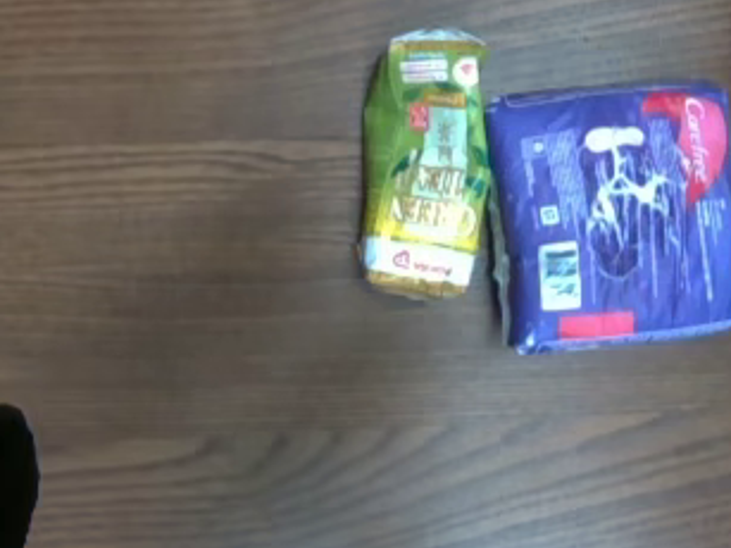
**Would rotating the camera to the left push the purple pack further from the centre of view?**
yes

**Would the purple pack have to move rightward in the picture to reach its centre?**
no

